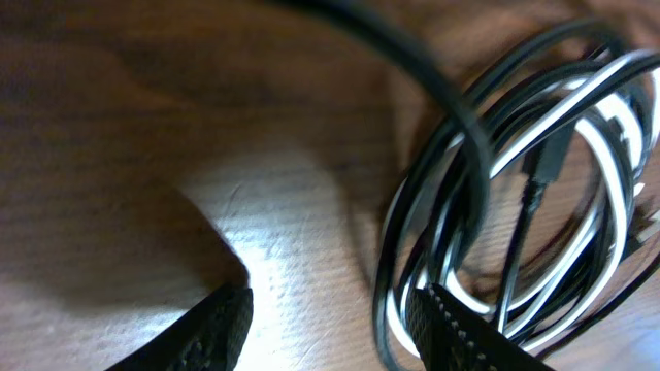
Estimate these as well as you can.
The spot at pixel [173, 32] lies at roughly 6.5 cm from the camera.
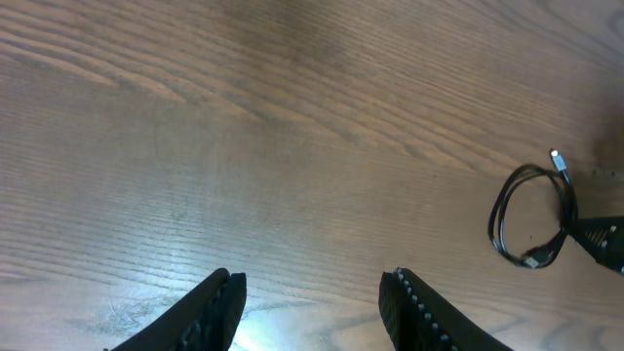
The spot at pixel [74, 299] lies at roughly 28.6 cm from the camera.
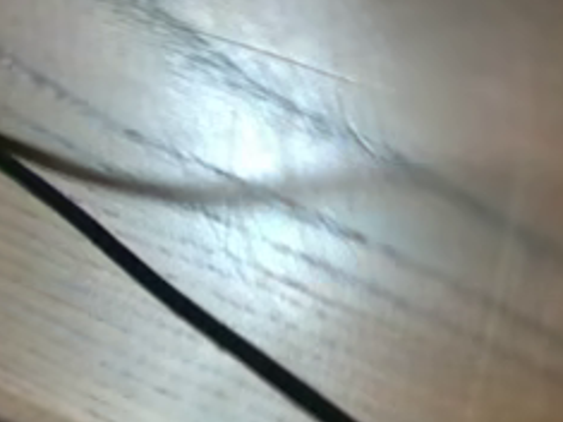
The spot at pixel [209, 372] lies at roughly 20.6 cm from the camera.
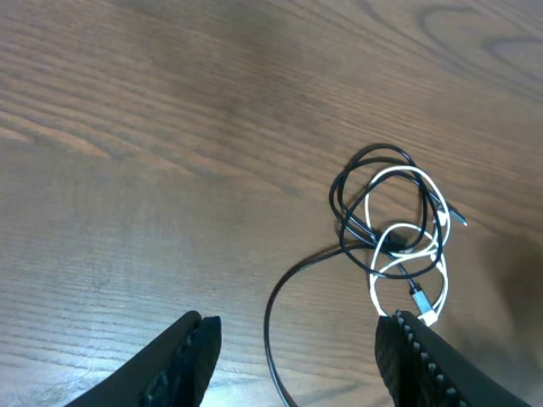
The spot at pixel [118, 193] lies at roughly 33.8 cm from the camera.
